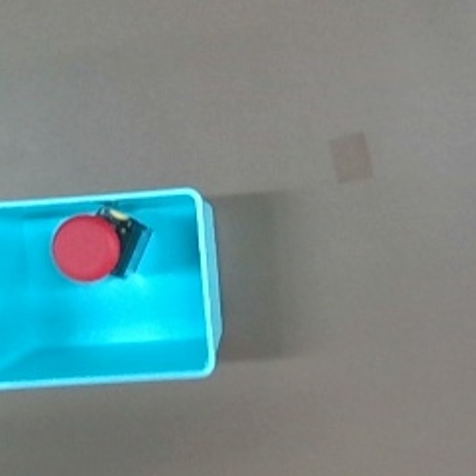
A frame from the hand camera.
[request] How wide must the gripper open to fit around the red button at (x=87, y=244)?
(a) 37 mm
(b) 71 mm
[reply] a
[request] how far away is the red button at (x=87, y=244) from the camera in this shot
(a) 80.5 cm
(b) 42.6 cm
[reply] b
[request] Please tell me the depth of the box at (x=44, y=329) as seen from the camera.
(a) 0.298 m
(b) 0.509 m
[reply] b
